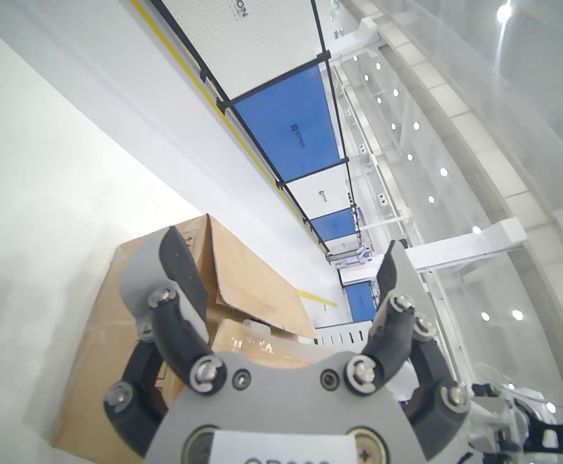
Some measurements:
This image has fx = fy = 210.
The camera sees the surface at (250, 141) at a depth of 263 centimeters.
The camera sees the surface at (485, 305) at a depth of 645 centimeters.
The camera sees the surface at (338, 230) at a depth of 491 centimeters.
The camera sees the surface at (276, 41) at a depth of 170 centimeters.
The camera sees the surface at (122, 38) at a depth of 110 centimeters.
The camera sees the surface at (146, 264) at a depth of 8 centimeters.
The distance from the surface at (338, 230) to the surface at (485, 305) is 602 centimeters.
